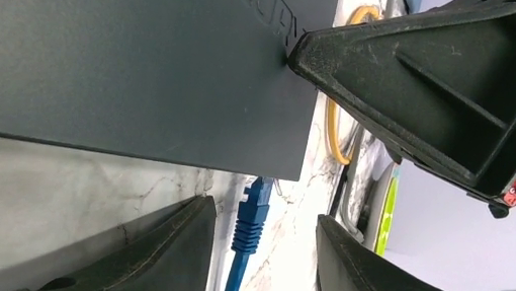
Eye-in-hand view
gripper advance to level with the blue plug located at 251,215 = 0.4 in.
